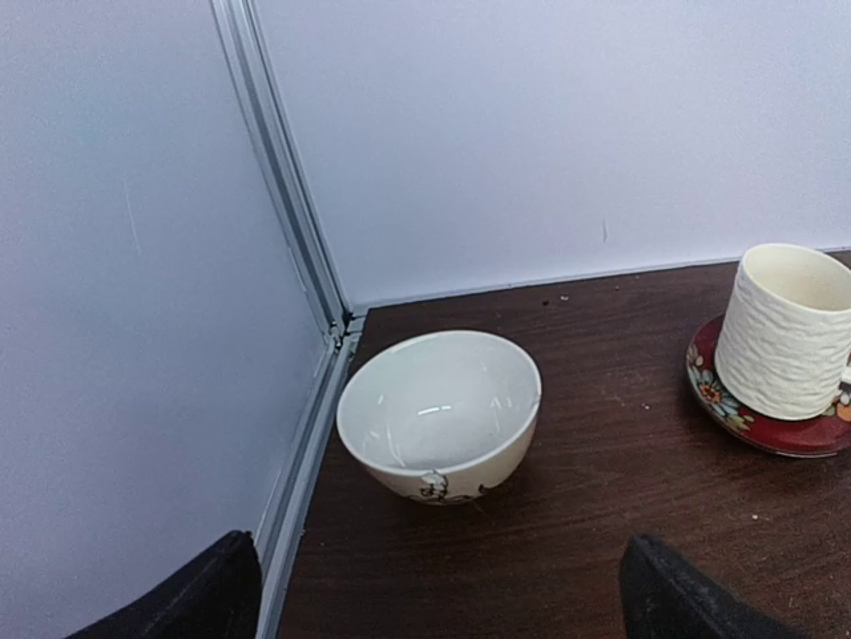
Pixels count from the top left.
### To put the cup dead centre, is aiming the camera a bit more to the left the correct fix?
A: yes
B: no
B

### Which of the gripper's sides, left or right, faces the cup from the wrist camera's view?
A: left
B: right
B

